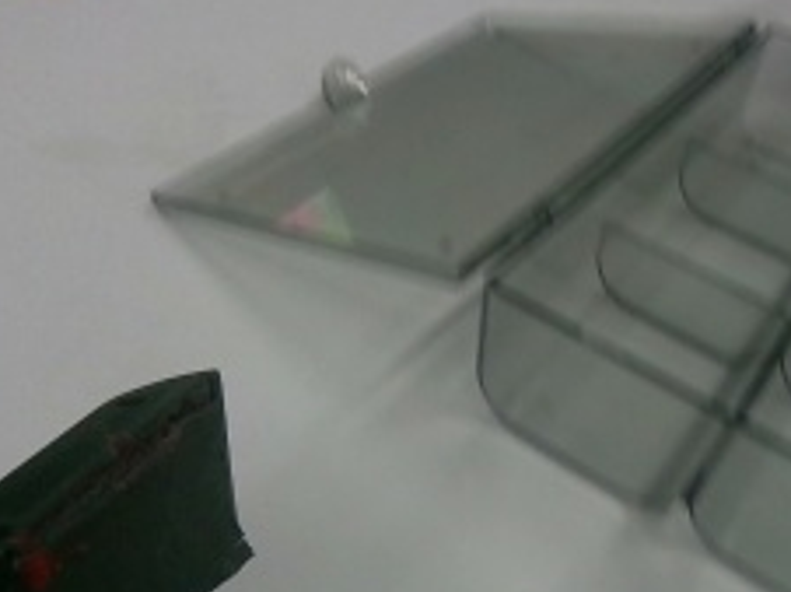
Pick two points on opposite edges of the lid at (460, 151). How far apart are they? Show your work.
Actual size ≈ 16.4 cm
Edge pixels: (226, 220), (717, 76)
Size in pixels = √((717 − 226)² + (220 − 76)²) = 512 px
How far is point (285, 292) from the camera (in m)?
0.22
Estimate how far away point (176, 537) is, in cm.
8.0
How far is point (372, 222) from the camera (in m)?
0.25
